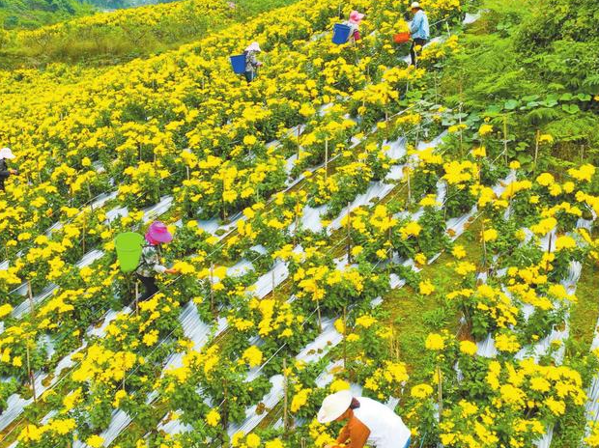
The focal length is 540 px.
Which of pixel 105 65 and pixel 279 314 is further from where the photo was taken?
pixel 105 65

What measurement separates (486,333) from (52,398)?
206 inches

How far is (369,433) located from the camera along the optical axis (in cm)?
483

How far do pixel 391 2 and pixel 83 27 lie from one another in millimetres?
19303

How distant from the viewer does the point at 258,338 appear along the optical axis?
23.1ft

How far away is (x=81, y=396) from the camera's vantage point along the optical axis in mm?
6296

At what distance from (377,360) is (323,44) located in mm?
10350

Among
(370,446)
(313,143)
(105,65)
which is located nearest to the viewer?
(370,446)

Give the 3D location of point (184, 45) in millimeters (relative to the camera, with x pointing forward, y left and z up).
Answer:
(21546, 4673, 7191)

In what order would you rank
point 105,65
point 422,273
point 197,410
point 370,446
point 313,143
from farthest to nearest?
point 105,65, point 313,143, point 422,273, point 197,410, point 370,446

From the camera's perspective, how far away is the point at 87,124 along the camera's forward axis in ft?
44.4

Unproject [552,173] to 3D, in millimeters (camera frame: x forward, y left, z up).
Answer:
(8673, -3944, 797)

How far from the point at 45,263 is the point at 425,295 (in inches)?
249

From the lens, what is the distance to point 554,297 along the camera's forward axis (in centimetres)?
645

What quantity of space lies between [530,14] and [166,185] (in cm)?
810

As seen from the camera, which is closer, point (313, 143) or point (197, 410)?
point (197, 410)

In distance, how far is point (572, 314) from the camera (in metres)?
6.79

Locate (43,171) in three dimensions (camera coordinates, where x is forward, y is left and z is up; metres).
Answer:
(12.04, 5.84, 1.21)

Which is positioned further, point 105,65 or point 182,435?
point 105,65

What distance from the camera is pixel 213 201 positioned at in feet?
30.9

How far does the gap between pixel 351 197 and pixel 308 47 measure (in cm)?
740

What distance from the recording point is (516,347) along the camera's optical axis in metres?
5.85

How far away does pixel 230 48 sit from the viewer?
17354mm
